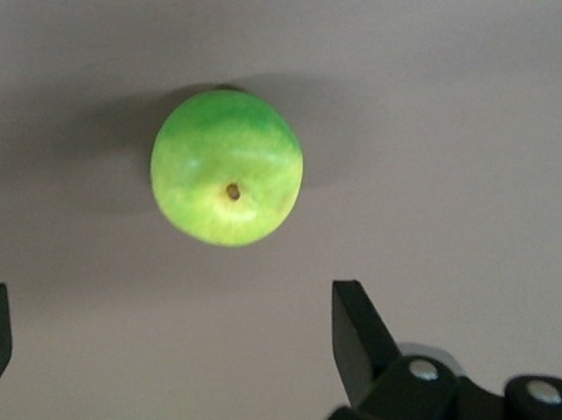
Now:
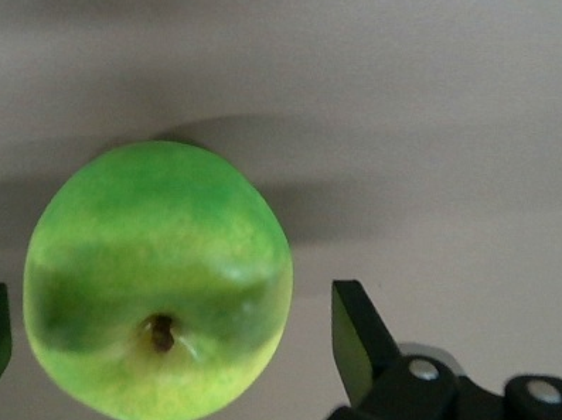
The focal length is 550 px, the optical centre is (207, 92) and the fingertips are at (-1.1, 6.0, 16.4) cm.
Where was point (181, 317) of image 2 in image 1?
[244, 181]
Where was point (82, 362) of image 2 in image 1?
[192, 206]
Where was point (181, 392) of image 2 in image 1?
[244, 223]
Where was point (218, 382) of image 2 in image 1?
[264, 218]
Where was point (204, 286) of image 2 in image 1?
[256, 162]
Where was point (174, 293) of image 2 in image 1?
[241, 166]
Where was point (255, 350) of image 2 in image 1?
[284, 200]
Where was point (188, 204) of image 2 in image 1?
[247, 120]
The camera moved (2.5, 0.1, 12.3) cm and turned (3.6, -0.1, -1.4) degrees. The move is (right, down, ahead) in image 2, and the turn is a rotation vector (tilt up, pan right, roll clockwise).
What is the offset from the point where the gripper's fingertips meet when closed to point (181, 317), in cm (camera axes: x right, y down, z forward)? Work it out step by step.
Same point in image 1: (244, 181)
Lens distortion: small
Corrected for the turn = (244, 181) rotated by (-3.6, 0.1, 1.4) degrees = (243, 218)
Shift in y = 218 - 317 = -99 px
Pixels from centre = 218 - 92 = 126 px
Depth = (focal length * move down - pixels from centre * move ahead) / shift = (550 * 0.1 - 126 * 12.3) / (-99) = (55 - 1549.8) / (-99) = -1494.8 / (-99) = 15.1 cm
Right of the camera = (x - centre x) * depth / focal length = (181 - 207) * 15.1 / 550 = -0.7 cm
Down from the camera = (y - centre y) * depth / focal length = (317 - 92) * 15.1 / 550 = 6.2 cm
From the fingertips = (right, down, depth) - fingertips = (-0.7, 6.2, 15.1) - (-1.1, 6.0, 16.4) = (0.4, 0.2, -1.3) cm
Between the fingers? yes
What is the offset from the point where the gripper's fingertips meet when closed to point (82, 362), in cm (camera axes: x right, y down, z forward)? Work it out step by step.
Same point in image 1: (192, 206)
Lens distortion: small
Corrected for the turn = (192, 206) rotated by (-3.6, 0.1, 1.4) degrees = (189, 242)
Shift in y = 242 - 362 = -120 px
Pixels from centre = 242 - 92 = 150 px
Depth = (focal length * move down - pixels from centre * move ahead) / shift = (550 * 0.1 - 150 * 12.3) / (-120) = (55 - 1845) / (-120) = -1790 / (-120) = 14.9 cm
Right of the camera = (x - centre x) * depth / focal length = (82 - 207) * 14.9 / 550 = -3.4 cm
Down from the camera = (y - centre y) * depth / focal length = (362 - 92) * 14.9 / 550 = 7.3 cm
From the fingertips = (right, down, depth) - fingertips = (-3.4, 7.3, 14.9) - (-1.1, 6.0, 16.4) = (-2.3, 1.3, -1.5) cm
Between the fingers? maybe
